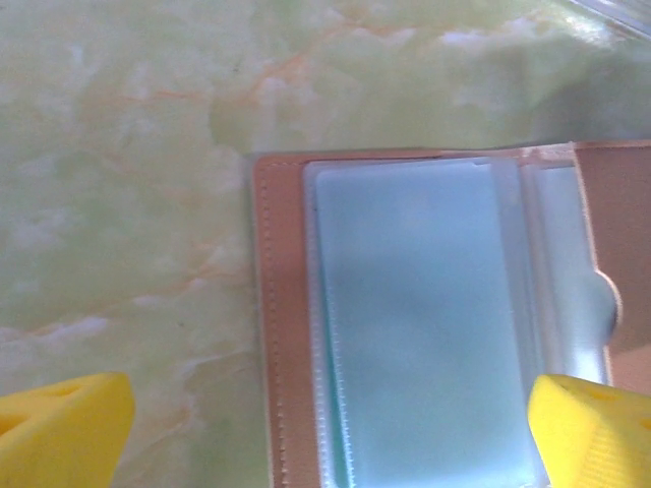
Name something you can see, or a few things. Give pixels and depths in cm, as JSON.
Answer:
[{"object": "teal credit card", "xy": [417, 325], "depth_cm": 12.1}]

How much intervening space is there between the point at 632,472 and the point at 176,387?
4.11 inches

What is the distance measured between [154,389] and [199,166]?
2.62 inches

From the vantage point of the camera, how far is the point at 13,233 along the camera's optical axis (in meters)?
0.114

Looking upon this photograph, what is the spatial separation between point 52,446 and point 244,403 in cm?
5.4

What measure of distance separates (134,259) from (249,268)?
3.3 cm

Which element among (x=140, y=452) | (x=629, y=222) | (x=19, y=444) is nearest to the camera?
(x=19, y=444)

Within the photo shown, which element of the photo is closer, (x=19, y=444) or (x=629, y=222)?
(x=19, y=444)

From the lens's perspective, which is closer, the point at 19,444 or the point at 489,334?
the point at 19,444

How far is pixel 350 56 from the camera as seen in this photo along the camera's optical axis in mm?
131

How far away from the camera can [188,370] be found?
0.376 ft

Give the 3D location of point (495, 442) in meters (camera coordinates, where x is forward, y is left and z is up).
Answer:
(0.119, -0.051, -0.060)

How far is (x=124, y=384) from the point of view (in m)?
0.090

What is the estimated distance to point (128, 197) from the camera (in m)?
0.118

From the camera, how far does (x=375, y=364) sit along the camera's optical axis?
0.390 feet

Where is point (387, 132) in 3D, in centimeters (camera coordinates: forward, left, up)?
(12.9, -2.0, 3.6)

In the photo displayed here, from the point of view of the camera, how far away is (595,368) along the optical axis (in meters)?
0.122

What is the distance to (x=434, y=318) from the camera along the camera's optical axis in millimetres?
122
